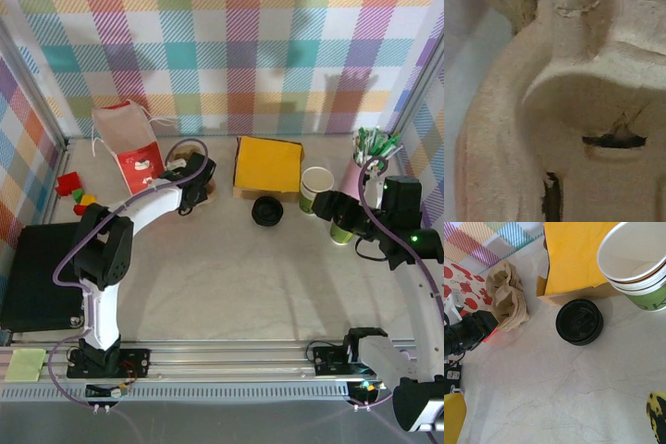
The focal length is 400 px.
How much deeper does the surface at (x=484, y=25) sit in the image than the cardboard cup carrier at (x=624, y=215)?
38mm.
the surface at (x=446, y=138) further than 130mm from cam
Yes.
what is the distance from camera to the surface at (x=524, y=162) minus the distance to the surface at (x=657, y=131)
-40mm.
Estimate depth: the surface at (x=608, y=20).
112mm.
